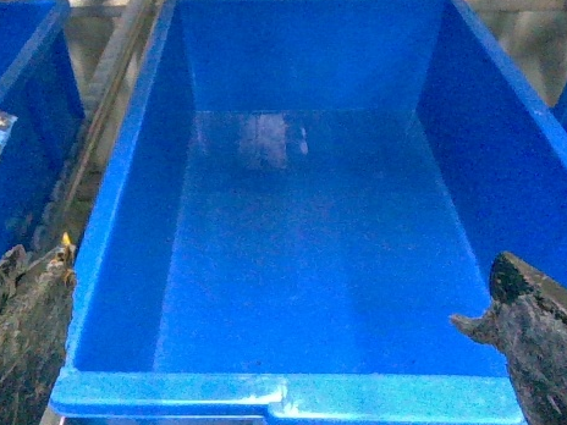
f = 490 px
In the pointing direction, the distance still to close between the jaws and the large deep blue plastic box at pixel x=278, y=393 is six centimetres.
